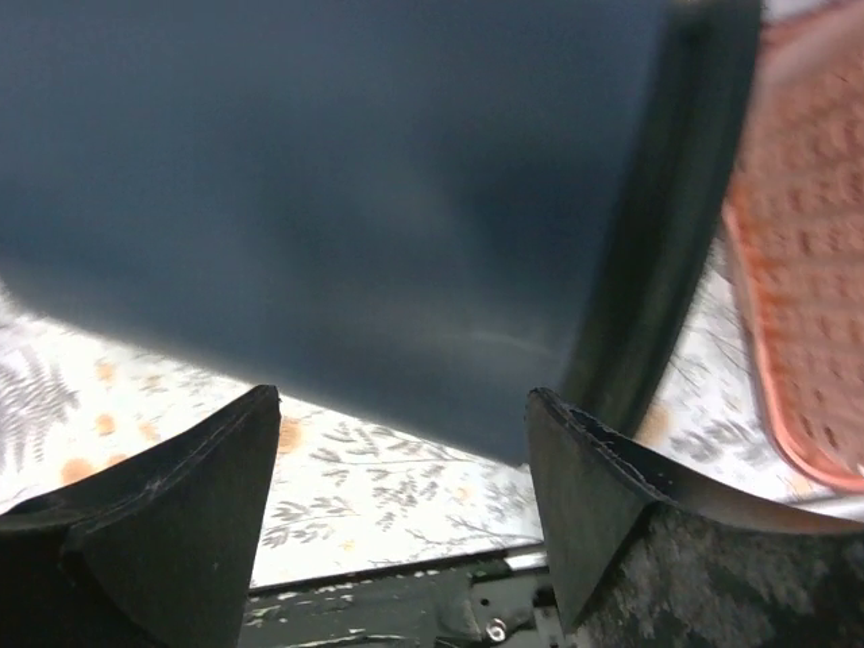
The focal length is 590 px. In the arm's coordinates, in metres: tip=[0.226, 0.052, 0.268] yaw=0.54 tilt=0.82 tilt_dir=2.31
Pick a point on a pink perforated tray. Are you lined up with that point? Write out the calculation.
Pink perforated tray: pixel (845, 215)
Going straight down, the gripper lands at: (437, 369)
Offset right in the image ≈ 0.168 m
Offset up in the image ≈ 0.059 m
Image right, in the arm's axes = (cos(yaw), sin(yaw)) = (cos(0.54), sin(0.54)) = (0.858, 0.514)
Image up, in the arm's axes = (-sin(yaw), cos(yaw)) = (-0.514, 0.858)
Move = offset right × image right + offset up × image up = 0.168 × (0.858, 0.514) + 0.059 × (-0.514, 0.858) = (0.114, 0.137) m
New position = tip + move = (0.226, 0.052) + (0.114, 0.137) = (0.340, 0.189) m
Distance to move = √(0.114² + 0.137²) = 0.178 m
Lined up (within 0.02 m)? 0.178 ≥ 0.02, so no
